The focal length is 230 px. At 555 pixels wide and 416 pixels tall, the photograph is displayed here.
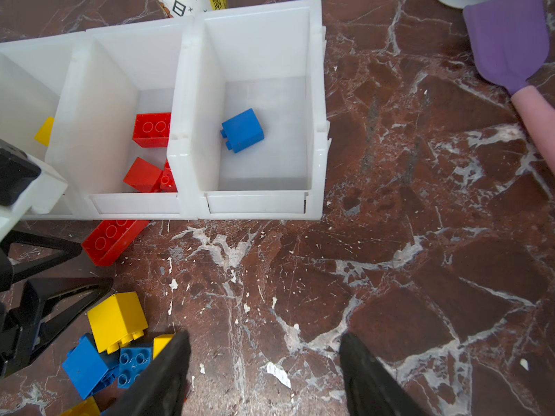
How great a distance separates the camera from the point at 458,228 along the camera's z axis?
0.235 metres

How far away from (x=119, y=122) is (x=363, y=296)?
0.324 m

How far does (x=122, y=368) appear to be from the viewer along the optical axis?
21.0cm

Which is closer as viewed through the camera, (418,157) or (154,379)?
(154,379)

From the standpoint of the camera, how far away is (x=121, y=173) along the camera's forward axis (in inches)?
10.61

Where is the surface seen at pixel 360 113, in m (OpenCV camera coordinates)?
(0.093, -0.100, 0.273)

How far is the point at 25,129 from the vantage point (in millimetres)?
267

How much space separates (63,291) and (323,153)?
0.227m

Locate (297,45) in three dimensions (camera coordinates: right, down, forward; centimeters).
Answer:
(2.1, -15.9, 24.9)

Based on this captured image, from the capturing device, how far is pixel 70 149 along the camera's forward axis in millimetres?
206

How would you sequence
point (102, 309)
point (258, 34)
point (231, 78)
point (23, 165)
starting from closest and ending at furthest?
point (23, 165) < point (102, 309) < point (258, 34) < point (231, 78)

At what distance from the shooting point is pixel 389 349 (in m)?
0.215

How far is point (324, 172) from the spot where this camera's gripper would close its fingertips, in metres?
0.132

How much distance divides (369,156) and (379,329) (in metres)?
0.160

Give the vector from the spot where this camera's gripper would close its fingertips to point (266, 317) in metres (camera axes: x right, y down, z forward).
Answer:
(-0.006, 0.049, 0.135)

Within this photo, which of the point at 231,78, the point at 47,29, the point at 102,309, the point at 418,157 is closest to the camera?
the point at 102,309

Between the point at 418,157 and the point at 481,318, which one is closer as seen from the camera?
the point at 481,318

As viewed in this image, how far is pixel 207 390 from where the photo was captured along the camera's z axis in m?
0.218

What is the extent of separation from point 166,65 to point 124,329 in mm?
268

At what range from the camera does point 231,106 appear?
0.286m

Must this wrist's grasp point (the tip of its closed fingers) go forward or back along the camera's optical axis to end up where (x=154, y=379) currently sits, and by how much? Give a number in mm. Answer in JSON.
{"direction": "back", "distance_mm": 28}

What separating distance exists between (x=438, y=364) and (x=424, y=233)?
0.347 feet

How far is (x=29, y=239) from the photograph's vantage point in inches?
7.85

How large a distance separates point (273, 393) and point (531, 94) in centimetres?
36.1

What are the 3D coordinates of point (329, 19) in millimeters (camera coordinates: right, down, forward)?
(66, -227, 308)

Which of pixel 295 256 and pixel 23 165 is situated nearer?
pixel 23 165

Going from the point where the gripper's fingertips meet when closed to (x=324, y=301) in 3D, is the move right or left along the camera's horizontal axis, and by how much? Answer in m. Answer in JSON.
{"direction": "right", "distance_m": 0.050}
